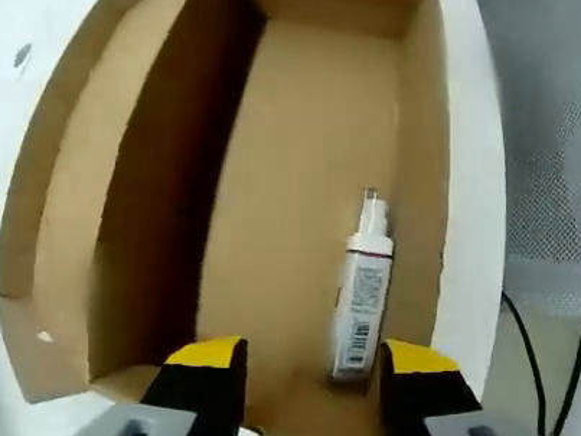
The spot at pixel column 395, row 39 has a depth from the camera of 0.225 meters.
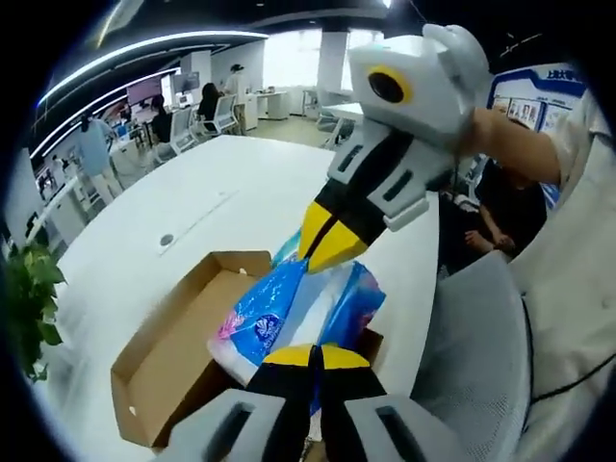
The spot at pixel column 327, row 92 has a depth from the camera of 3.360 meters.
